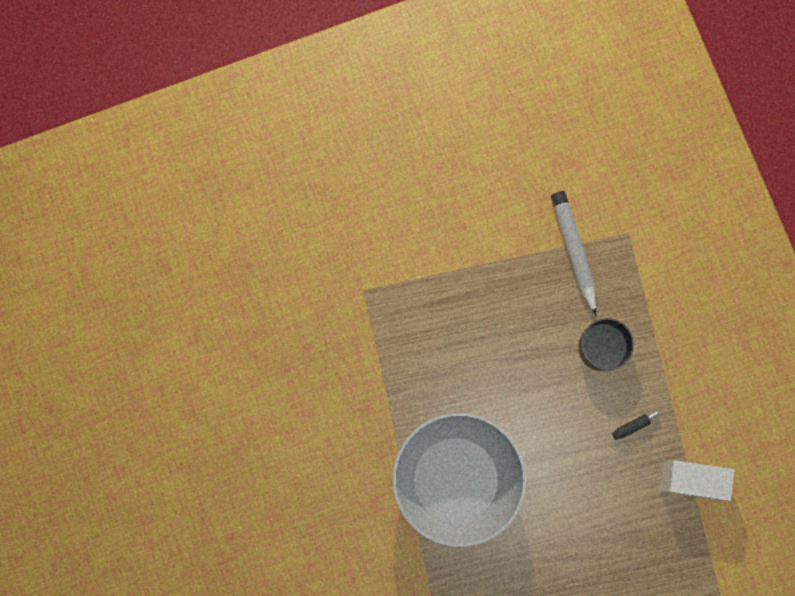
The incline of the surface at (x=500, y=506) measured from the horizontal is 62°.
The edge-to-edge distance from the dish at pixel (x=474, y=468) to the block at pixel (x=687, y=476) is 13.0 centimetres.
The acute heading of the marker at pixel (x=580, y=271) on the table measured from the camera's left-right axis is 74°.
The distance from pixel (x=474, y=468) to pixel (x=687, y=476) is 18.8 centimetres.
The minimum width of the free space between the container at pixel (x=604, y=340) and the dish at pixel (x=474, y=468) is 10.3 centimetres.
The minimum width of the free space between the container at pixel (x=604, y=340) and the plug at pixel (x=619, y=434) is 4.8 centimetres.
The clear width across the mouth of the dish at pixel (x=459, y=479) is 11.1 centimetres.
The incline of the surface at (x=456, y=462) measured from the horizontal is 0°.
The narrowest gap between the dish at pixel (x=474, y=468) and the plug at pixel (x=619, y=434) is 9.7 centimetres.
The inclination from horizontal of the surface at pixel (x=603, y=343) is 0°.
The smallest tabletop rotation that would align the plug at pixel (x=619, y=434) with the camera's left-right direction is 27°.
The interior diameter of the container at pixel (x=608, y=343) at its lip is 4.4 centimetres.
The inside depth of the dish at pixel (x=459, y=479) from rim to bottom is 4.5 centimetres.
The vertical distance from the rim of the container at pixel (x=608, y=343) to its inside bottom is 2.1 centimetres.
